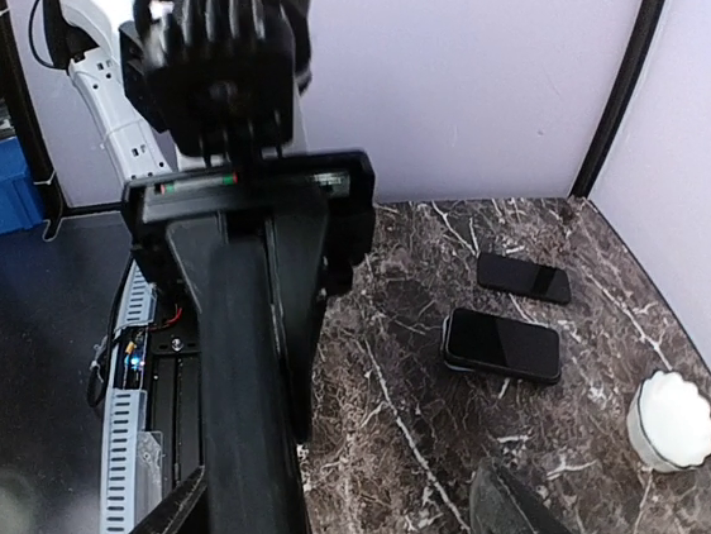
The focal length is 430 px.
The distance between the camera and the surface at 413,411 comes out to 45.7 cm.
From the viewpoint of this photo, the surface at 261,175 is 15.7 cm away.
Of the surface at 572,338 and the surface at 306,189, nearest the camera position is the surface at 306,189.
